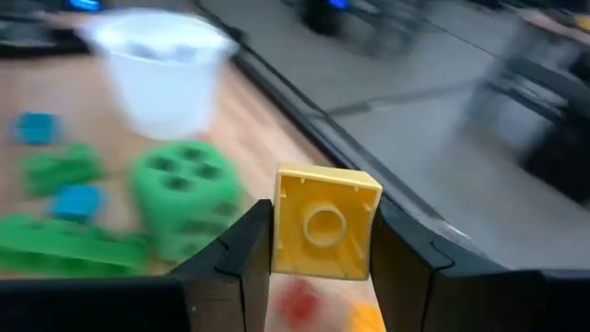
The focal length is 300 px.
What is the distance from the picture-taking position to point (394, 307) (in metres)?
0.08

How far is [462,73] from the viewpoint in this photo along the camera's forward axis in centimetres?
314.1

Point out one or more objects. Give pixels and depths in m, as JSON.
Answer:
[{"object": "square yellow brick", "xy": [322, 221], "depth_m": 0.089}]

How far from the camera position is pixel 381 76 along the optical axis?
2730mm

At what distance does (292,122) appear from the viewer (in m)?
0.46

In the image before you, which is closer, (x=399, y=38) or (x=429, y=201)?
(x=429, y=201)

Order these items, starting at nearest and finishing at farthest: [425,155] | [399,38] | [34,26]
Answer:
[34,26], [425,155], [399,38]

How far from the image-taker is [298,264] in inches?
3.53

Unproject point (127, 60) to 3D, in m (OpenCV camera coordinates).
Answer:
(-0.171, -0.105, 0.306)

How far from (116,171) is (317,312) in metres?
0.26

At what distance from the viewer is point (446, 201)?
1698 millimetres

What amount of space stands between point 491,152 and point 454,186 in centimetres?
62.2

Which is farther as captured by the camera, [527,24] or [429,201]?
[527,24]

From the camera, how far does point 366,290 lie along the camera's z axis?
288mm

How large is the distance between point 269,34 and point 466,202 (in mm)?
2285

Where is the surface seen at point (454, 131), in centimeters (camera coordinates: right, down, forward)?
(123.3, -23.9, 227.6)

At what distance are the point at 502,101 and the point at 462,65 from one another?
2.548ft

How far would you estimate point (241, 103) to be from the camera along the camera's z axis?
1.571 feet
